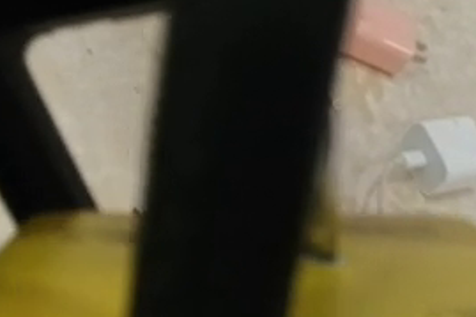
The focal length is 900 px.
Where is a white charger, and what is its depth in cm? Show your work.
Pixel: (450, 154)
Edges: (424, 121), (464, 188)
Size in the image = √((464 − 424)² + (188 − 121)²) = 78 px
Physical size ≈ 4.7 cm
Depth = focal length × physical size ÷ size in the image = 900 × 4.7 ÷ 78 = 54.2 cm
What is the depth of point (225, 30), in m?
0.05
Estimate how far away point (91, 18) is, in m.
0.13
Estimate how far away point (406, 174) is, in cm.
53.4
